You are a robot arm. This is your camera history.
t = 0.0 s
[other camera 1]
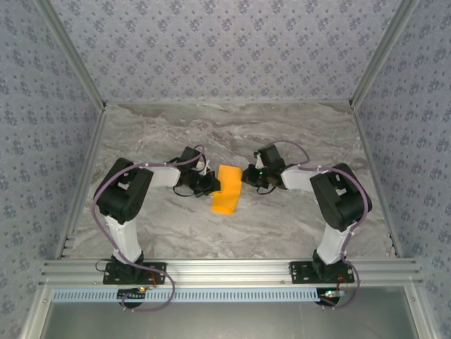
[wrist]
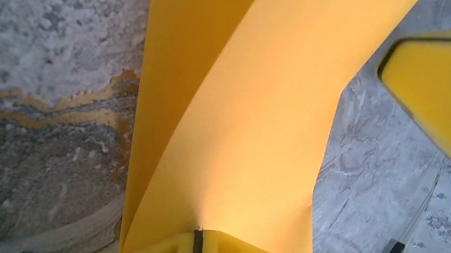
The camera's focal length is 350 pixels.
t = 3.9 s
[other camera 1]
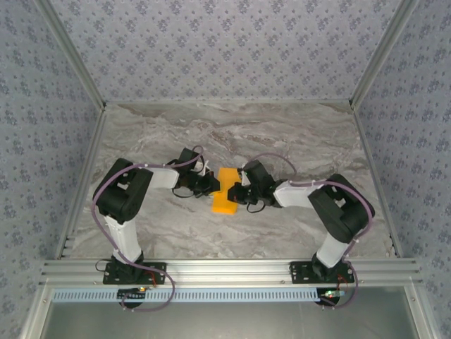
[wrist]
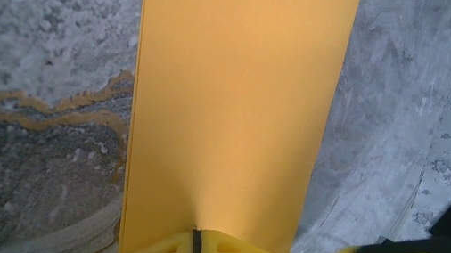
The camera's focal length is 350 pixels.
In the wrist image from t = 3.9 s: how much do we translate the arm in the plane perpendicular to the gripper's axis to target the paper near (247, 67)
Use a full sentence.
The planar move that aligns the end effector with the paper near (247, 67) is 13 millimeters right and 46 millimeters up.
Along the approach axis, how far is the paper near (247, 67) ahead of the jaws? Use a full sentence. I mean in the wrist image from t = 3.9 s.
The forward offset of the paper near (247, 67) from the gripper's fingertips along the gripper's axis is 16 millimeters.
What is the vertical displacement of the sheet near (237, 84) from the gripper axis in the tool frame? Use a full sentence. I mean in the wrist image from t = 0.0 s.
In the wrist view, the vertical jog that puts the tool tip in line with the sheet near (237, 84) is 44 millimeters up.
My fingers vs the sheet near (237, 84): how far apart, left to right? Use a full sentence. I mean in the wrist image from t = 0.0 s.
Measured left/right from the fingertips, the sheet near (237, 84) sits 10 millimeters right.
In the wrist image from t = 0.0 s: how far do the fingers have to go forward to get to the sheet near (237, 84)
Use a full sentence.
In the gripper's forward direction, the gap from the tips to the sheet near (237, 84) measures 10 millimeters.
